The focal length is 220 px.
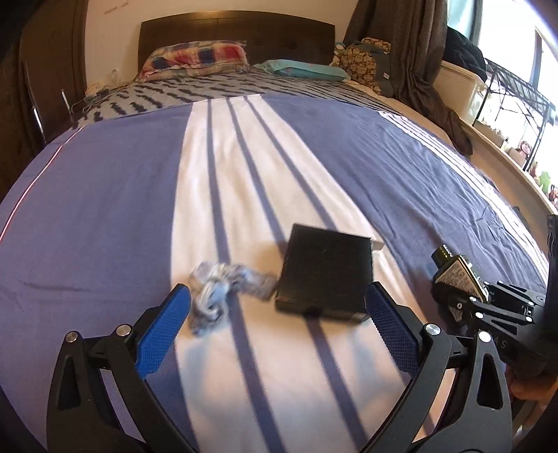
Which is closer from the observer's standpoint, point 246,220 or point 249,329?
point 249,329

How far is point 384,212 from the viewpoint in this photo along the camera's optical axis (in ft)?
0.775

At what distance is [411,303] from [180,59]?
136.1 cm

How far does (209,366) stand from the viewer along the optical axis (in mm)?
113

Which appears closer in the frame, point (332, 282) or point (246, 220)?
point (332, 282)

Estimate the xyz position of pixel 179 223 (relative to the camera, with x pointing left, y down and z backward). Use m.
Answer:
(0.099, -0.001, -0.197)

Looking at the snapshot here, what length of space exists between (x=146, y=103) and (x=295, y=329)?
802 millimetres

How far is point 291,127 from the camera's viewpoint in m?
0.385

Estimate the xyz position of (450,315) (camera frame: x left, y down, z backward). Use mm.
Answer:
(-164, 87, -144)

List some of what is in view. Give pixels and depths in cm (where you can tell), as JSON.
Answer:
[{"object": "curtain", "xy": [400, 45]}, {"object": "black box", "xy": [326, 275], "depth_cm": 14.8}, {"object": "crumpled blue-white wad", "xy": [219, 289], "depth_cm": 13.0}, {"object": "dark headboard", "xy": [237, 31]}]

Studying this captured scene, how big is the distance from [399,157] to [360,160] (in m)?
0.135

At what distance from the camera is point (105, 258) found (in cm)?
15.3

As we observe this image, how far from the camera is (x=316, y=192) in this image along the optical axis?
0.806 ft

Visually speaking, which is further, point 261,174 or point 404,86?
point 404,86

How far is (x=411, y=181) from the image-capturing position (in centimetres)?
30.7

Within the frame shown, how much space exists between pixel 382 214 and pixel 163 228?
23.9 cm

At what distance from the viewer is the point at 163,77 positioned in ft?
2.739

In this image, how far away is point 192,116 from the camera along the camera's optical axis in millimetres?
411
